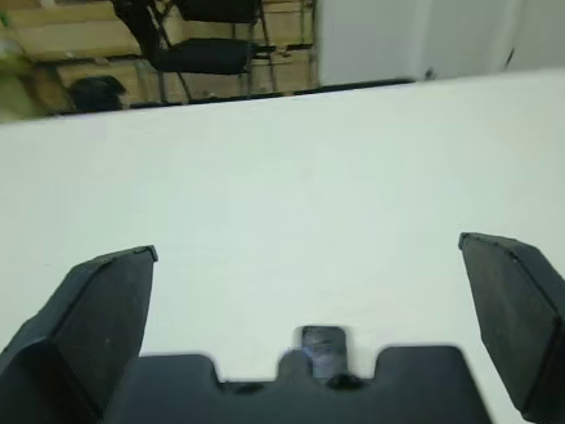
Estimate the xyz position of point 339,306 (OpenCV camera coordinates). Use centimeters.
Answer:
(3.8, 6.3, 25.1)

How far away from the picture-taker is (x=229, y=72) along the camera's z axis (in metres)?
1.90

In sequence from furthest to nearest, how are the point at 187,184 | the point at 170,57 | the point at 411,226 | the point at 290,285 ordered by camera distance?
the point at 170,57 > the point at 187,184 > the point at 411,226 > the point at 290,285

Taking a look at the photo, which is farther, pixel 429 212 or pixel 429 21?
pixel 429 21

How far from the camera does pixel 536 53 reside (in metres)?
2.20

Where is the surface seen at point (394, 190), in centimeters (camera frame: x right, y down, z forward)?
(10.5, -2.1, 36.0)

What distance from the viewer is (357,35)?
227.9cm

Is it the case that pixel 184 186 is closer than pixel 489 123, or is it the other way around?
pixel 184 186

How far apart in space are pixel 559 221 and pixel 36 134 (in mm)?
559

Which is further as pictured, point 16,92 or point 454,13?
point 454,13

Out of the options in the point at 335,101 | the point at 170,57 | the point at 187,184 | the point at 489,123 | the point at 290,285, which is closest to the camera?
the point at 290,285

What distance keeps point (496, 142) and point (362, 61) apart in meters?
2.10

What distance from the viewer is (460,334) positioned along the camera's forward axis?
22.7 centimetres

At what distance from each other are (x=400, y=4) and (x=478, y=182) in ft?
7.22

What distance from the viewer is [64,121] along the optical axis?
0.51 meters

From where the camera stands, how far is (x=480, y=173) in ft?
1.24

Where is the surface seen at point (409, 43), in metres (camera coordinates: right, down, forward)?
(0.738, -0.965, 2.316)

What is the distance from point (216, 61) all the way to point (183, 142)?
156.3 cm

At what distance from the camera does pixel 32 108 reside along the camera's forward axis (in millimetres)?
1991

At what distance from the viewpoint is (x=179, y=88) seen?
7.219ft

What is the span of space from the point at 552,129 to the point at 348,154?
0.25 m

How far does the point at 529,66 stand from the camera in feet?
7.37

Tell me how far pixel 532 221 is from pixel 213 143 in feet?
1.08
